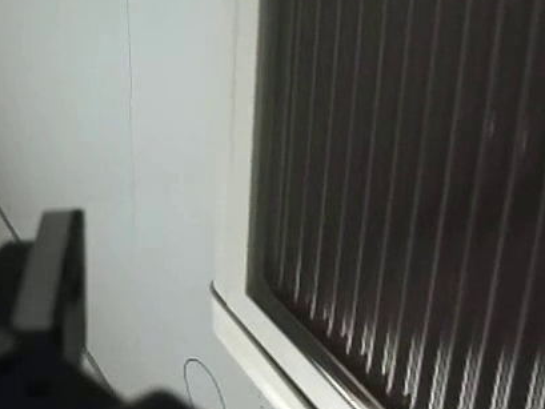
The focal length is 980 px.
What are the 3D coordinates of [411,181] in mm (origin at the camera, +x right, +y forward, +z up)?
(39, 286, 7)

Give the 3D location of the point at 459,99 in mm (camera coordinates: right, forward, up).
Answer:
(48, 258, 28)

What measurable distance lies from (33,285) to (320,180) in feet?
0.674

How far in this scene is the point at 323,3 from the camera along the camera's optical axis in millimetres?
305

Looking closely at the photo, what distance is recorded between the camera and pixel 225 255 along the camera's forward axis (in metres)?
0.399

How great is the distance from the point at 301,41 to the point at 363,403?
11.9 cm

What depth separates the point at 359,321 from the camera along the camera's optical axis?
0.325 metres

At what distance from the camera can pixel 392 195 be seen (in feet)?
0.963

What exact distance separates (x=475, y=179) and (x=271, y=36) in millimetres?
106

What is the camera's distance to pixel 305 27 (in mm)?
317

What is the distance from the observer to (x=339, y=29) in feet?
0.986

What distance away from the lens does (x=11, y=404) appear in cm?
10.4

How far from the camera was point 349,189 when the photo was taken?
0.315 meters

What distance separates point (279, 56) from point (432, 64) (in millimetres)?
84

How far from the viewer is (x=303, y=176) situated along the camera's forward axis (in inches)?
13.35

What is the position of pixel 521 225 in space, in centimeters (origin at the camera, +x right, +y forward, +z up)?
(6.0, 24.7, -0.5)

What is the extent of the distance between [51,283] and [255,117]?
0.229m
